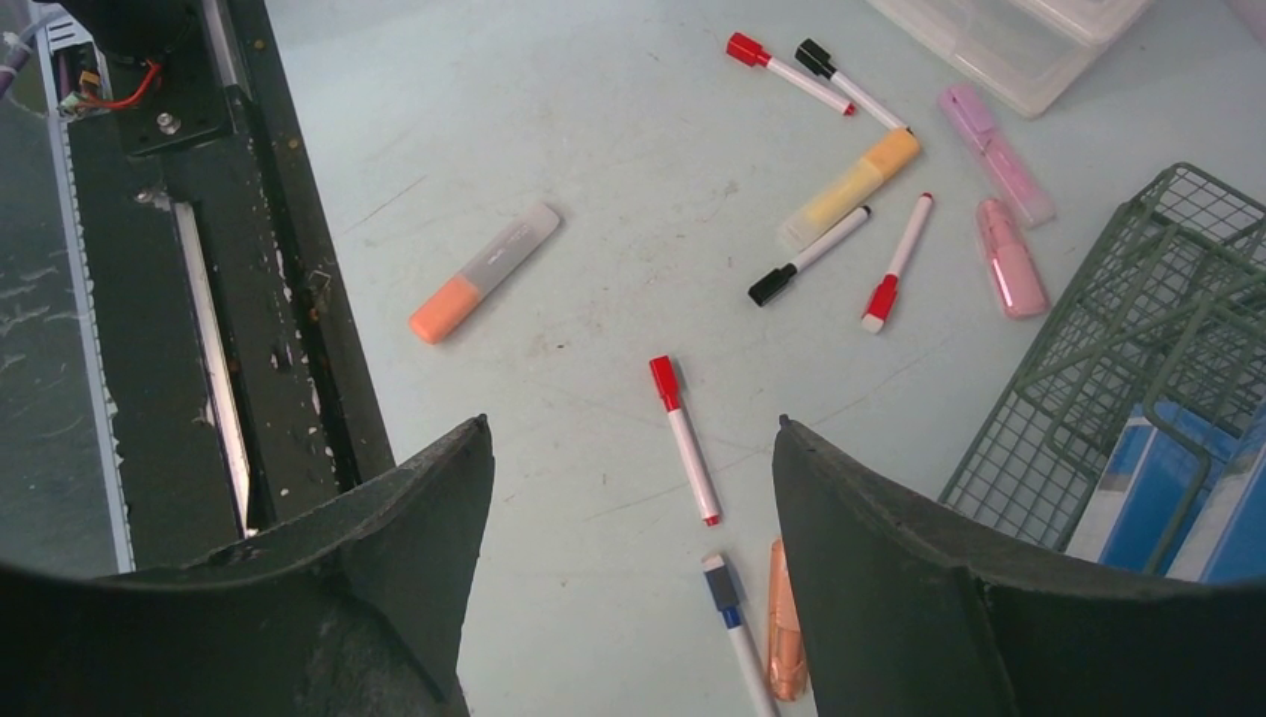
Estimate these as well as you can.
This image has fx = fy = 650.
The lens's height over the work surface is 39.0 cm.
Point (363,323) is 0.0 cm above the work surface.
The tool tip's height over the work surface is 24.2 cm.
